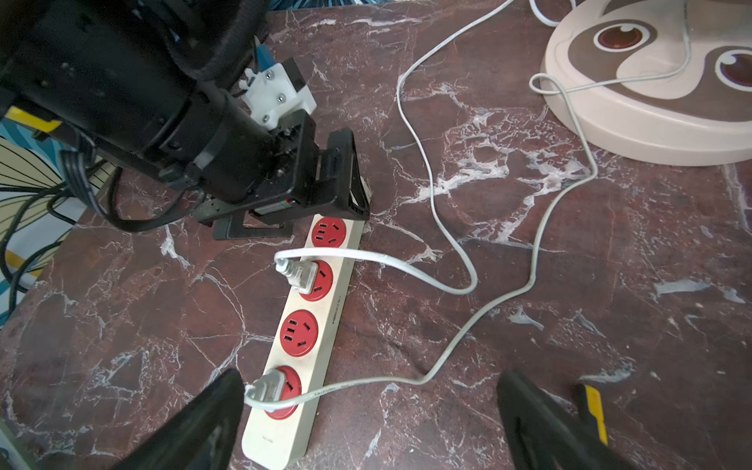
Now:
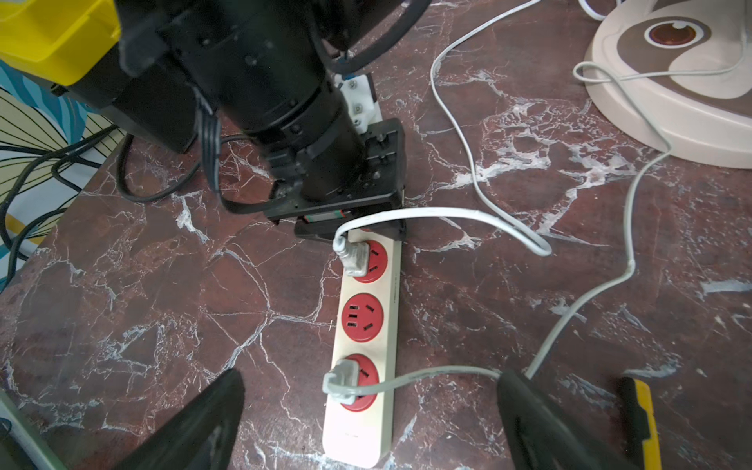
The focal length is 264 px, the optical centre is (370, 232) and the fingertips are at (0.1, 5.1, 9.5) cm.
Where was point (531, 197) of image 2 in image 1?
[490, 207]
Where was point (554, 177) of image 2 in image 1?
[512, 185]
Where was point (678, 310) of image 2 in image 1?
[632, 313]
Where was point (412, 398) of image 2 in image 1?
[377, 413]
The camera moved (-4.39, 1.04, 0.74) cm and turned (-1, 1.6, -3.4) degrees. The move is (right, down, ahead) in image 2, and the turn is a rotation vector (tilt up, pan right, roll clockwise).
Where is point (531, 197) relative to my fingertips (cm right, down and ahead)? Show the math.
In image 1: (490, 207)
Lens distortion: small
Corrected for the turn = (490, 207) rotated by (1, -1.6, 3.4) degrees = (483, 210)
Disparity in x = 483 - 531 = -48 px
Pixels from centre = 483 - 370 = 113 px
Depth = (focal length × move right - pixels from centre × move ahead) / disparity = (264 × (-4.39) - 113 × 0.74) / (-48) = (-1158.96 - 83.62) / (-48) = -1242.58 / (-48) = 25.9 cm
Right of the camera ≈ 15.9 cm
Down from the camera ≈ -3.2 cm
Offset = (right, down, depth) - fingertips = (15.9, -3.2, 25.9) - (0.1, 5.1, 9.5) = (15.8, -8.3, 16.4) cm
Between the fingers? no
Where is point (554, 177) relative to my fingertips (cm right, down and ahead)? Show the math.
In image 1: (512, 185)
Lens distortion: small
Corrected for the turn = (512, 185) rotated by (1, -1.6, 3.4) degrees = (506, 189)
Disparity in x = 506 - 554 = -48 px
Pixels from centre = 506 - 370 = 136 px
Depth = (focal length × move right - pixels from centre × move ahead) / disparity = (264 × (-4.39) - 136 × 0.74) / (-48) = (-1158.96 - 100.64) / (-48) = -1259.6 / (-48) = 26.2 cm
Right of the camera ≈ 18.3 cm
Down from the camera ≈ -5.1 cm
Offset = (right, down, depth) - fingertips = (18.3, -5.1, 26.2) - (0.1, 5.1, 9.5) = (18.2, -10.2, 16.7) cm
Between the fingers? no
